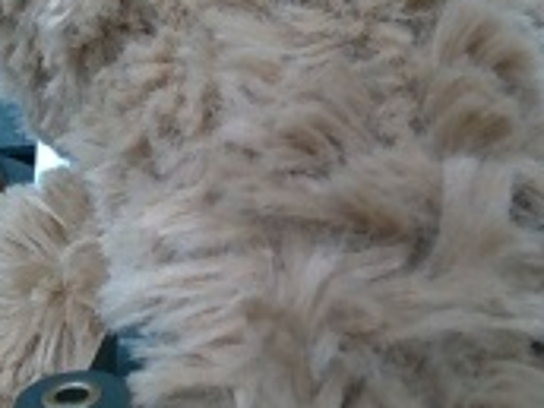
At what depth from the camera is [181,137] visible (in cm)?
8.4

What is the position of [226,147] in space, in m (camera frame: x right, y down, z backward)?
(-0.005, -0.007, -0.082)

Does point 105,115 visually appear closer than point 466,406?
No

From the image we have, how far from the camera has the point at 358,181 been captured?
0.08m

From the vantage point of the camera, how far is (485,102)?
3.22 inches

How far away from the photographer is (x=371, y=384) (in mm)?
70

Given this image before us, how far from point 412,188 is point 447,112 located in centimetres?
1.1

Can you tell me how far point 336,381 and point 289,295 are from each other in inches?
0.41

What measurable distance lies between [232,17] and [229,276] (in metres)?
0.03

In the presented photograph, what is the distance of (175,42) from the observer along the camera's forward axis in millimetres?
88

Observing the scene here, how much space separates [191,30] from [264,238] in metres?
0.03

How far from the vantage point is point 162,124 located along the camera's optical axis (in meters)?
0.09

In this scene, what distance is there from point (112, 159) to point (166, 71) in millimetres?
13

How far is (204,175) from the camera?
0.08 metres

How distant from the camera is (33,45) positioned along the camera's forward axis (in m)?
0.10

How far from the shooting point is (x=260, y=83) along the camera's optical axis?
0.08m

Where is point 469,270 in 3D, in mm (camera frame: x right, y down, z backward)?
(22, 7, -75)

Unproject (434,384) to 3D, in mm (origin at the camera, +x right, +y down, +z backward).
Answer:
(17, 19, -70)

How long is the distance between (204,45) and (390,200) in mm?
30
